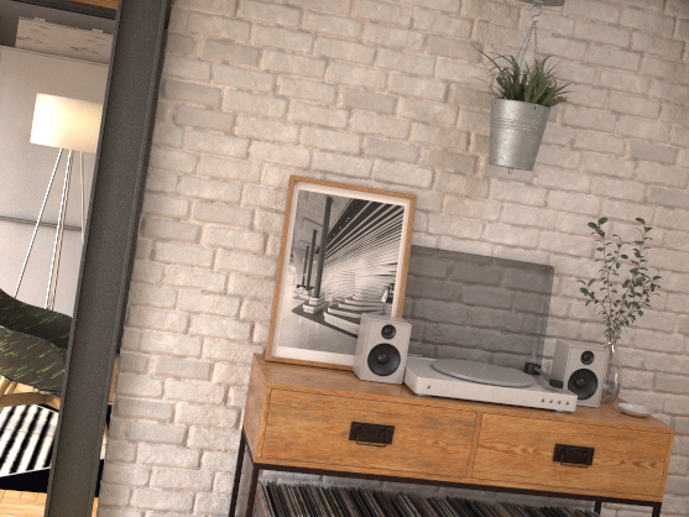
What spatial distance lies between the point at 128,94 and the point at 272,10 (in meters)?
0.52

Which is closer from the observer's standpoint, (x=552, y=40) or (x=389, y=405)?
(x=389, y=405)

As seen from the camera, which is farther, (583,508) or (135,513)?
(583,508)

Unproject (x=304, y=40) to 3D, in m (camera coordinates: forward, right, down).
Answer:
(3.44, -0.12, -0.68)

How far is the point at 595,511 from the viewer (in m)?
3.74

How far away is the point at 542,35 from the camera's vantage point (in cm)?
357

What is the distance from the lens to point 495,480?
3224mm

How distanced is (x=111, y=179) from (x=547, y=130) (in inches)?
55.5

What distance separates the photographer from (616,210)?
145 inches

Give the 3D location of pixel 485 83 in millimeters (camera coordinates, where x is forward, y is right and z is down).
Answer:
(3556, 461, -572)

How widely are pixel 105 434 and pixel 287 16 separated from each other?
3001 millimetres

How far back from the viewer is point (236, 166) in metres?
3.45

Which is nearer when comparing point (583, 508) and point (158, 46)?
point (158, 46)

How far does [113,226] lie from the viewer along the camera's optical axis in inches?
133

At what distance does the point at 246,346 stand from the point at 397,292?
1.68ft

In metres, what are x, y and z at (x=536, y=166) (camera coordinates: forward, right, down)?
(3.62, 0.64, -0.31)

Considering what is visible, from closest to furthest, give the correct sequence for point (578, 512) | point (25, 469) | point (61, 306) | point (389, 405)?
point (389, 405) < point (578, 512) < point (25, 469) < point (61, 306)

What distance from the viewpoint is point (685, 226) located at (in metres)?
3.73

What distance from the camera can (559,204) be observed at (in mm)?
3644

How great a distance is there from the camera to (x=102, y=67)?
7371 mm

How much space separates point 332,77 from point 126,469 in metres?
1.39

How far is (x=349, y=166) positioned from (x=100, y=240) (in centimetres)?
80

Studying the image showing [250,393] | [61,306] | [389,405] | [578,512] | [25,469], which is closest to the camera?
[389,405]
